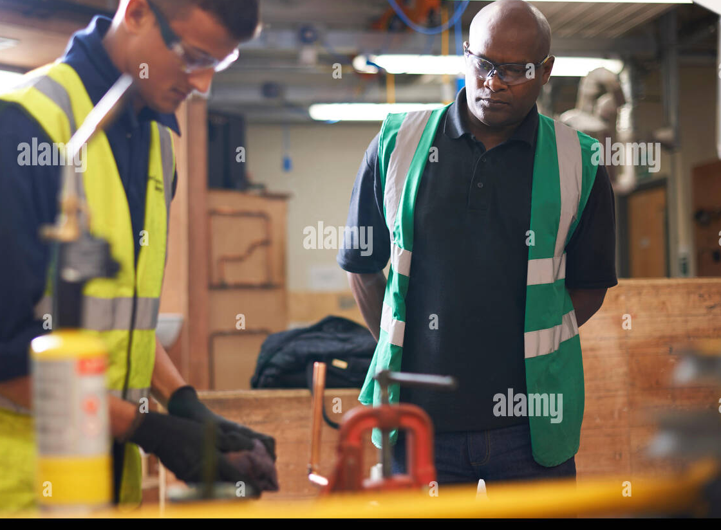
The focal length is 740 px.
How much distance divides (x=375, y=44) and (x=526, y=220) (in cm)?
508

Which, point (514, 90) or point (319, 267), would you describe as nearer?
point (514, 90)

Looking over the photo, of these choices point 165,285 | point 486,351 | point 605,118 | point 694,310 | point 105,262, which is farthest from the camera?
point 605,118

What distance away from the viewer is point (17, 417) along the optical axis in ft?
3.75

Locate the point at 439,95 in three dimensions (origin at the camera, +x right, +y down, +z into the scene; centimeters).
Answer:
(93, -201, 888)

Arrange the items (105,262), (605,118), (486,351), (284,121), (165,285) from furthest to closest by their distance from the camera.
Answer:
(284,121)
(605,118)
(165,285)
(486,351)
(105,262)

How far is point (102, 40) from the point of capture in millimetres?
1319

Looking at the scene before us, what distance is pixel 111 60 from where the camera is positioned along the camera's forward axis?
51.5 inches

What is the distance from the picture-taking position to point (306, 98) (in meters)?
8.63

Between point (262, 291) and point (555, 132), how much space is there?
14.9 feet

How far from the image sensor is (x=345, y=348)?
128 inches

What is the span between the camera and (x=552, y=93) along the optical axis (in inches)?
315

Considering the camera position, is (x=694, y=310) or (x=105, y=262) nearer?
(x=105, y=262)

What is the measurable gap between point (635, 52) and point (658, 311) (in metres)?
4.34

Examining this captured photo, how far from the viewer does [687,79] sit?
880cm

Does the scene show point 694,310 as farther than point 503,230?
Yes

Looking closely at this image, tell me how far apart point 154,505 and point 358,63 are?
4303mm

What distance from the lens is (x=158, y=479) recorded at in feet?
13.1

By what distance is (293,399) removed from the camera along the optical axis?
312 cm

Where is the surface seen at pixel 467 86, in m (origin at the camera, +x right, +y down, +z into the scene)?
(0.27, -0.45, 1.89)

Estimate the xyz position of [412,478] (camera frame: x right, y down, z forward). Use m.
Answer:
(0.07, 0.29, 1.03)

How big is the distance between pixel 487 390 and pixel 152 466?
300 centimetres

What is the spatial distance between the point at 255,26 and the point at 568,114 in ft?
16.7
